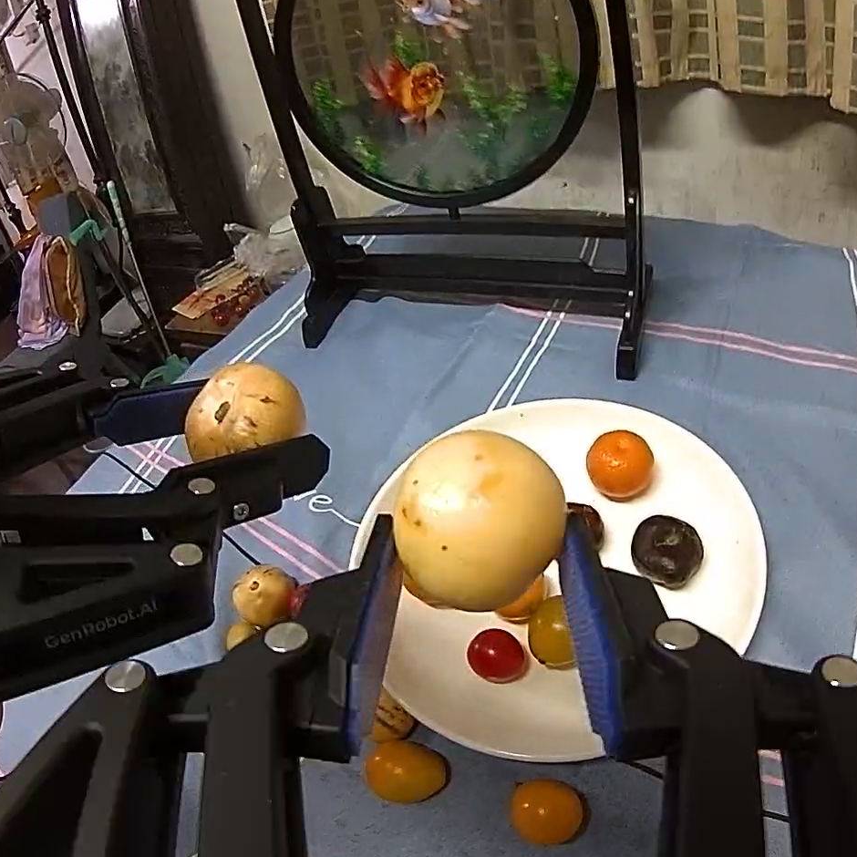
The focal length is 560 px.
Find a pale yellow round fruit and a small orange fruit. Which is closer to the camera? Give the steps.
Pale yellow round fruit: pixel (479, 515), depth: about 10.1 cm
Small orange fruit: pixel (620, 461), depth: about 35.3 cm
Compare the depths: 10.1 < 35.3
Answer: pale yellow round fruit
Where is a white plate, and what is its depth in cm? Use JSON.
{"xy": [534, 717], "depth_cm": 26.9}
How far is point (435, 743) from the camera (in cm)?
27.3
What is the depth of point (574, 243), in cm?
64.0
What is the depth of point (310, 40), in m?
0.42
